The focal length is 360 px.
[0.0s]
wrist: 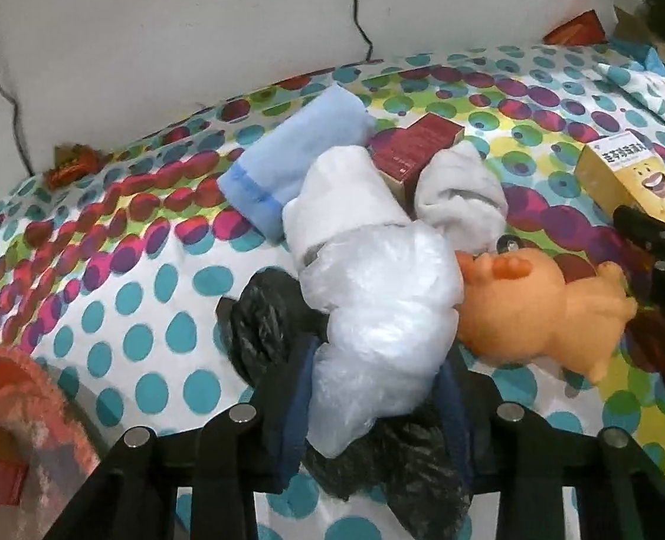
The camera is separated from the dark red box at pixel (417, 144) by 196 millimetres.
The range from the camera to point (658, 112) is 210 millimetres.
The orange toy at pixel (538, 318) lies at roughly 120 millimetres from the camera.
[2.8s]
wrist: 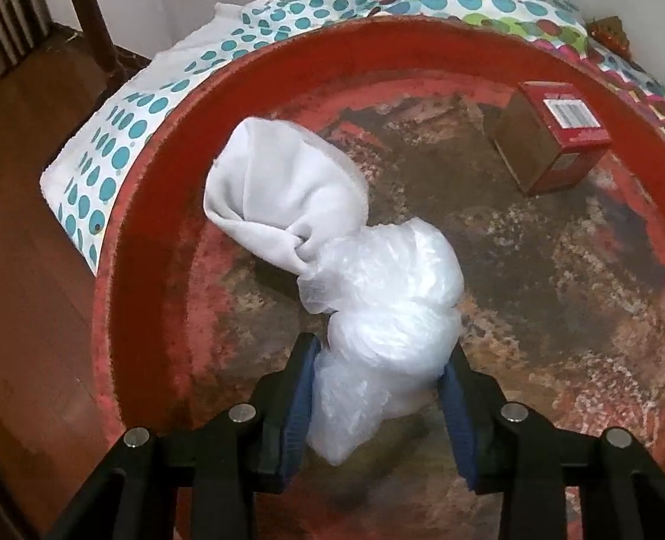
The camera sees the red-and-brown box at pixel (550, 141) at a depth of 139 millimetres.
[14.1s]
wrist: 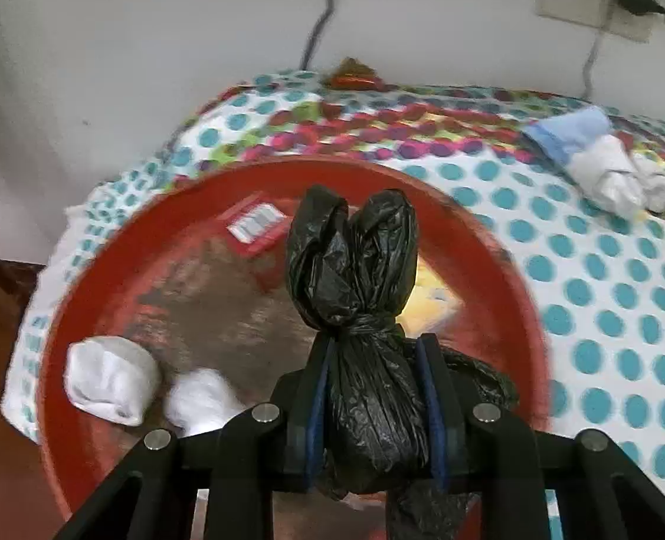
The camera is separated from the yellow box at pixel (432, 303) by 200 millimetres.
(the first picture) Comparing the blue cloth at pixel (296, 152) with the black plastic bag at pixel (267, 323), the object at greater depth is the blue cloth.
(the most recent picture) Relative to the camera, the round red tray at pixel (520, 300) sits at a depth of 183 millimetres.
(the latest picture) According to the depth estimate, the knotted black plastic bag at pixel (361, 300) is 106 millimetres from the camera.
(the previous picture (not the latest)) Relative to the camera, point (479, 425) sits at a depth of 72 millimetres.
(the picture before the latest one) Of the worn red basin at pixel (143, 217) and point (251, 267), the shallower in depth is the worn red basin at pixel (143, 217).
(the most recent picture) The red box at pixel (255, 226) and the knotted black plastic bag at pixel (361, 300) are 144 millimetres apart.
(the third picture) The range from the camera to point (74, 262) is 516 millimetres.
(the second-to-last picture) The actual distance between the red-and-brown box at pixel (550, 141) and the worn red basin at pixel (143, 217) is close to 180 millimetres.
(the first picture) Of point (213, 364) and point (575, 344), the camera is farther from point (213, 364).
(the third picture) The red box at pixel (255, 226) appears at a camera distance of 232 millimetres.
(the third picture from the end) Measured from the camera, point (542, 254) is 127 millimetres away.
